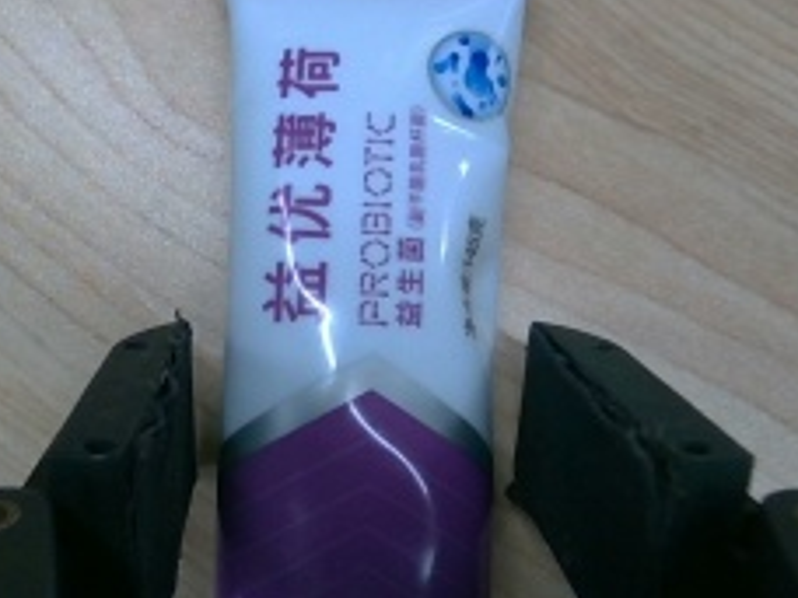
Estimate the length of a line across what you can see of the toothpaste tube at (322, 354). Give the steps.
Real span ≈ 3.3 cm
Endpoints: (225, 352), (490, 358)
Span in pixels = sqrt((490 - 225)^2 + (358 - 352)^2) = 265 px
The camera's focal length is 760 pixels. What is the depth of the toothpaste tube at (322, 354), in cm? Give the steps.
Distance = focal length * real span / span in pixels = 760 * 3.3 / 265 = 9.5 cm
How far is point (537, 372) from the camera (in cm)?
8.8
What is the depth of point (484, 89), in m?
0.10
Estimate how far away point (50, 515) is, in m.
0.07
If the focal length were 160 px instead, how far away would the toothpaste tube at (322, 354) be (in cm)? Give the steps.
Distance = focal length * real span / span in pixels = 160 * 3.3 / 265 = 2.0 cm
